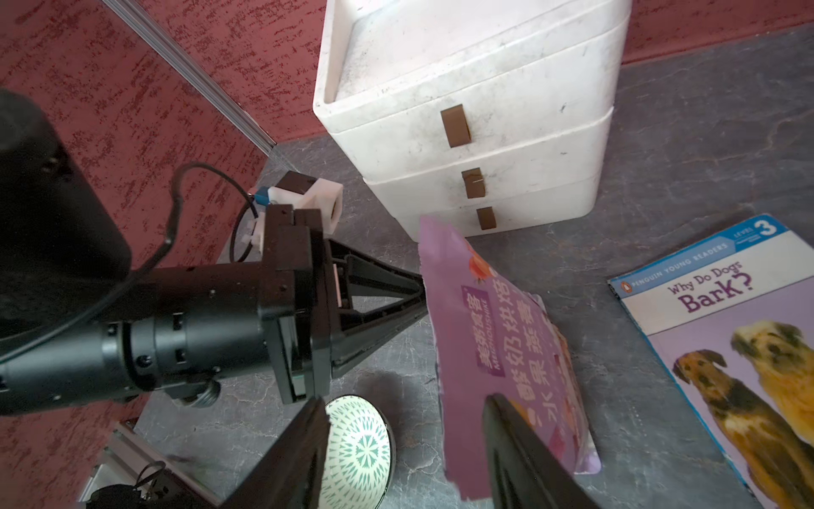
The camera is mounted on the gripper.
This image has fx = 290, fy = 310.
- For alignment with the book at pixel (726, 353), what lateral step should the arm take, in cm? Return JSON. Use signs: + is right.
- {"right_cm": 30.1}
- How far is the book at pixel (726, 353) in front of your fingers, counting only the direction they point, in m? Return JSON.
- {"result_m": 0.138}
